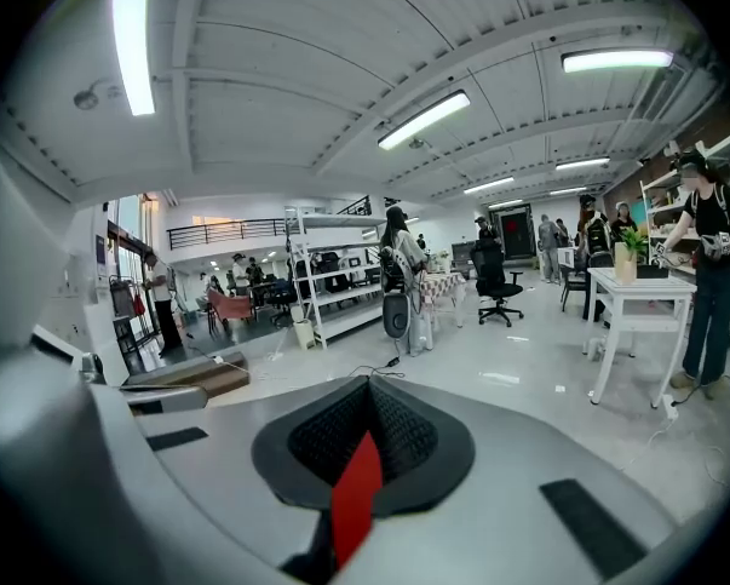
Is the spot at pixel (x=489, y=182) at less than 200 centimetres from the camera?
No.

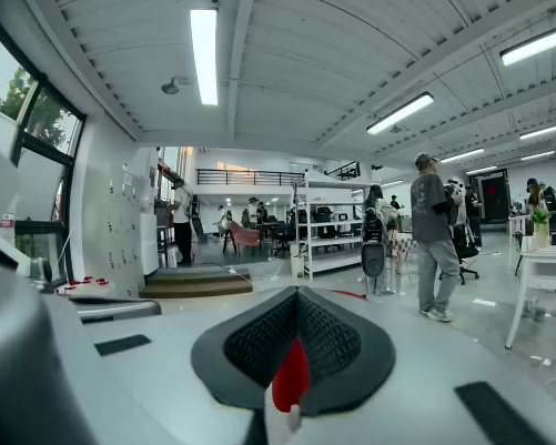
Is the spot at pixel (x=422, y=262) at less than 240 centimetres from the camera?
Yes.

